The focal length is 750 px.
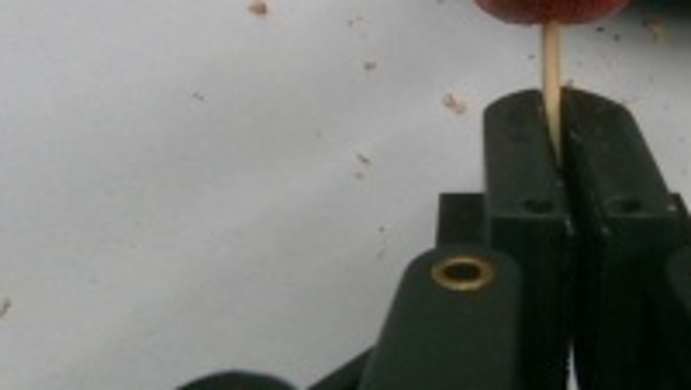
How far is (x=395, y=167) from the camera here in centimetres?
15.7

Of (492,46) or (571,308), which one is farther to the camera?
(492,46)

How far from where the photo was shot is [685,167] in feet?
0.504

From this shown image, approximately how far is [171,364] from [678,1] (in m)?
0.146

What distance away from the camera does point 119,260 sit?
14.9 cm

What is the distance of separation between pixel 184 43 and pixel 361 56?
0.133 feet

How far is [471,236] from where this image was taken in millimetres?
84

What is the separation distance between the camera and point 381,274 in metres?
0.145

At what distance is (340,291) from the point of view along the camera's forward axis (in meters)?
0.143

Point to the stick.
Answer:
(551,67)

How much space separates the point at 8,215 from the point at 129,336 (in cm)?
3.6

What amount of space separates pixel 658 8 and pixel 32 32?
151 millimetres

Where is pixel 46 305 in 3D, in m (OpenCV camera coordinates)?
(-0.051, 0.019, 0.145)

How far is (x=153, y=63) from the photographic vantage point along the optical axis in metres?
0.176

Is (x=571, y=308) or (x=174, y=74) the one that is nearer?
(x=571, y=308)

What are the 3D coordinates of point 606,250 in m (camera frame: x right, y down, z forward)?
(0.026, 0.006, 0.073)

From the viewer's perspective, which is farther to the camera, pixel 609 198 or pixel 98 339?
pixel 98 339

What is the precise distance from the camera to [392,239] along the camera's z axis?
148 mm
